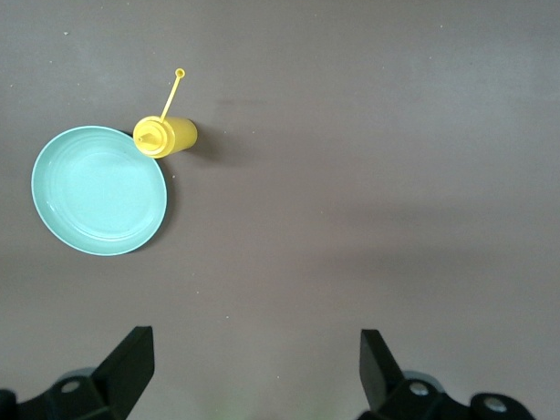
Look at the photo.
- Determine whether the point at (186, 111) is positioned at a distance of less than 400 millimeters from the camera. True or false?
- false
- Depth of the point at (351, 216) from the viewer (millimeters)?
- 575 millimeters
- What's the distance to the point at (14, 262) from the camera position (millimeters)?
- 575 millimeters
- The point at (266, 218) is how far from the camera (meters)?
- 0.571 meters
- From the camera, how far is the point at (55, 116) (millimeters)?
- 525 millimeters
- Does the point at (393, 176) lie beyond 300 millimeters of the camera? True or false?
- true
